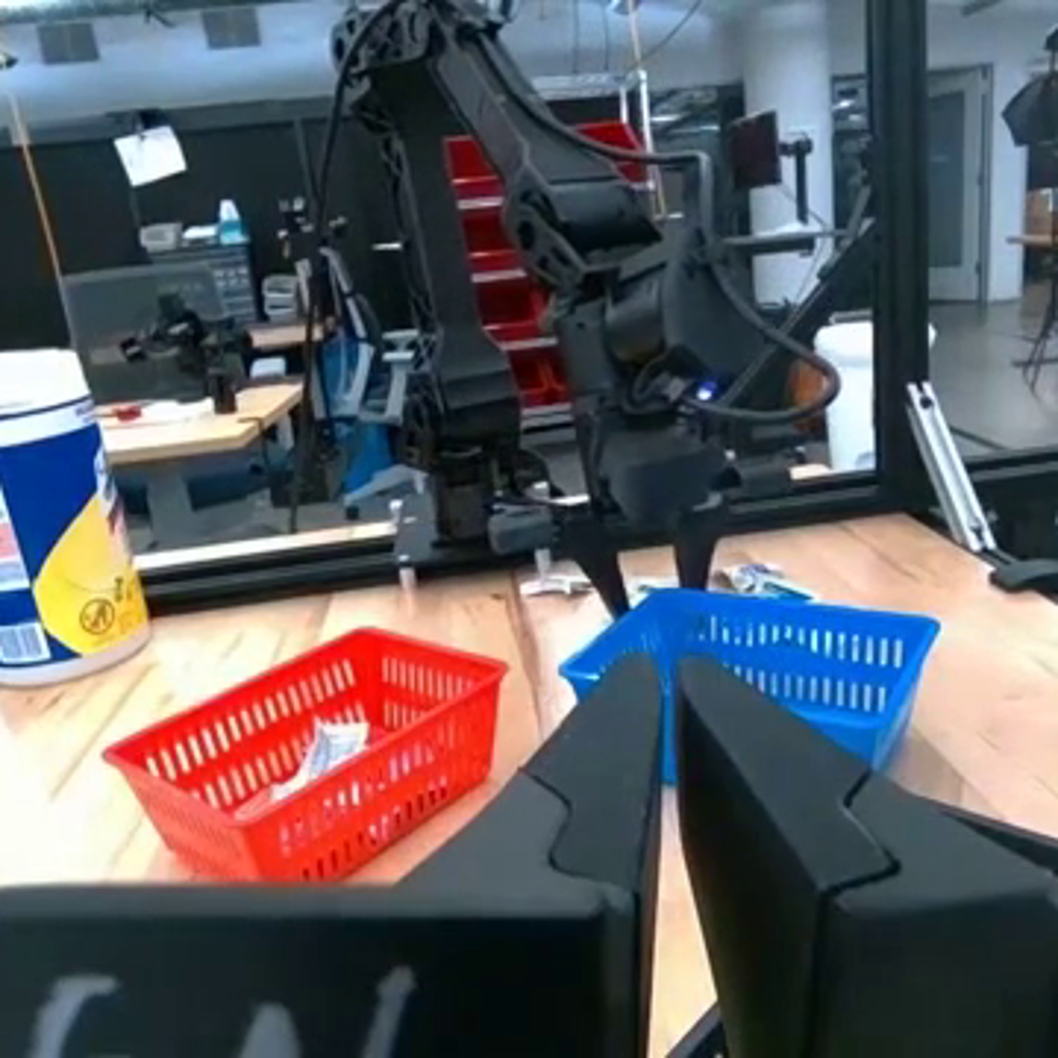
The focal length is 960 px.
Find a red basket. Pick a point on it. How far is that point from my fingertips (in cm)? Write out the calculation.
Where the fingertips would meet: at (672, 704), depth ≈ 11.0 cm
Red basket: at (201, 765), depth ≈ 44.6 cm
Forward = object depth - fingertip depth = 44.6 - 11.0 = 33.6 cm
Right of the fingertips ≈ -19.0 cm
Down from the fingertips ≈ 8.8 cm
Distance = √(forward² + right² + down²) = √(33.6² + (-19.0)² + 8.8²) = 39.6 cm
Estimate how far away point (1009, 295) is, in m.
3.570
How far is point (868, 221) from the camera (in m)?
0.760
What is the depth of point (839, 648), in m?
0.476
